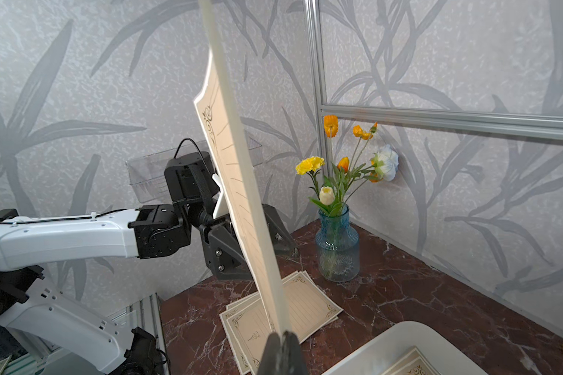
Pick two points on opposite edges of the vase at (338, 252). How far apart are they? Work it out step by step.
Actual size ≈ 18.4 cm
Edges: (333, 217), (342, 281)
Size in pixels = √((342 - 333)² + (281 - 217)²) = 65 px
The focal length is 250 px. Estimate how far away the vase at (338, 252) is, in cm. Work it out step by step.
Distance from the camera = focal length × actual size / size in pixels = 250 × 18.4 / 65 = 70.8 cm
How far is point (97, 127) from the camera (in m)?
0.625
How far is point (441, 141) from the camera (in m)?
0.618
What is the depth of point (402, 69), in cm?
63.6
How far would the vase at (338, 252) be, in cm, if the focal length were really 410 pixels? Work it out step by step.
Distance from the camera = focal length × actual size / size in pixels = 410 × 18.4 / 65 = 116.1 cm
